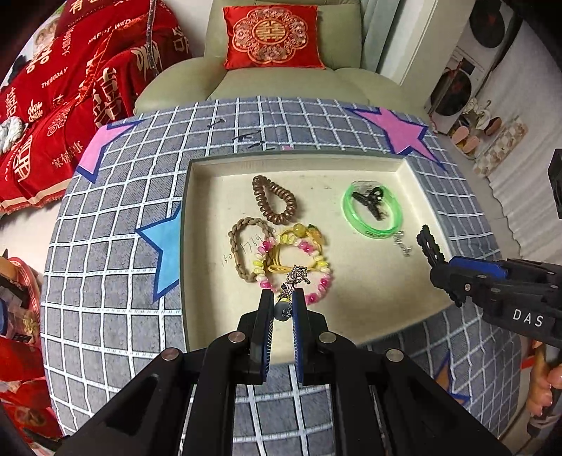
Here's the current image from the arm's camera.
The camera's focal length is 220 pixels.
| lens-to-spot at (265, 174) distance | 25.3 centimetres. |
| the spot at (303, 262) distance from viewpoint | 21.0 centimetres. |
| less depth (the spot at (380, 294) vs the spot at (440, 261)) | The spot at (440, 261). |
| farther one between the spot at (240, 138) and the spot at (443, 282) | The spot at (240, 138). |
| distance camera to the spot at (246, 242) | 21.2 centimetres. |
